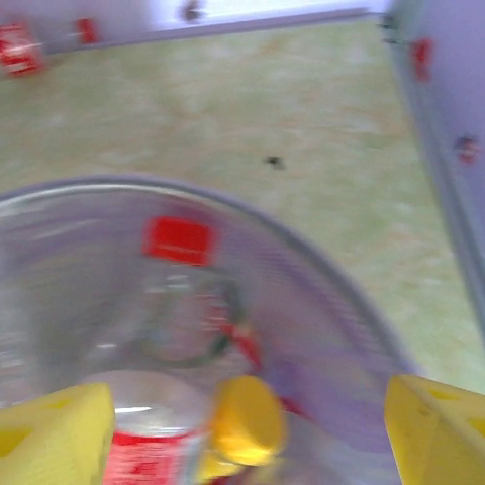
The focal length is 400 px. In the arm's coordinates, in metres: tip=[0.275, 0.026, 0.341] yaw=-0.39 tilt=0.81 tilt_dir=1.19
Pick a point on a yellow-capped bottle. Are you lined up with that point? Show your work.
Yellow-capped bottle: at (249, 434)
Spot straight below the gripper: (253, 398)
Error right in the image ≈ -0.003 m
Error up in the image ≈ -0.016 m
Image right, in the arm's axes = (cos(yaw), sin(yaw)) = (cos(-0.39), sin(-0.39)) = (0.925, -0.380)
Image up, in the arm's axes = (-sin(yaw), cos(yaw)) = (0.380, 0.925)
Move = error right × image right + error up × image up = -0.003 × (0.925, -0.380) + (-0.016) × (0.380, 0.925) = (-0.009, -0.014) m
Goal = tip + move = (0.275, 0.026) + (-0.009, -0.014) = (0.266, 0.012) m
Length of the move = √((-0.009)² + (-0.014)²) = 0.017 m
Lined up (within 0.02 m)? 0.017 < 0.02, so yes
